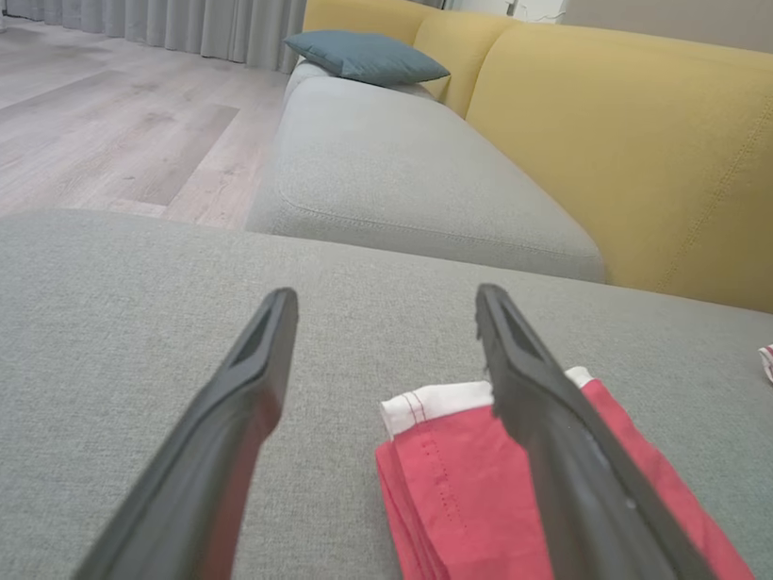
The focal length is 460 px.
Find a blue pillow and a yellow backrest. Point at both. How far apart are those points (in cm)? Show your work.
Blue pillow: pixel (365, 58), depth ≈ 161.1 cm
Yellow backrest: pixel (708, 149), depth ≈ 63.6 cm
Difference across the image ≈ 76.2 cm
Depth difference = 161.1 - 63.6 = 97.5 cm
Total distance = √(difference across the image² + depth difference²) = √(76.2² + 97.5²) = 123.7 cm
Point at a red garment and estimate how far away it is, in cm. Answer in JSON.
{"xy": [461, 507], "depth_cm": 18.9}
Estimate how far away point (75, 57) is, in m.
2.468
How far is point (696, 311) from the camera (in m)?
0.520
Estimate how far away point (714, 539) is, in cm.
22.9
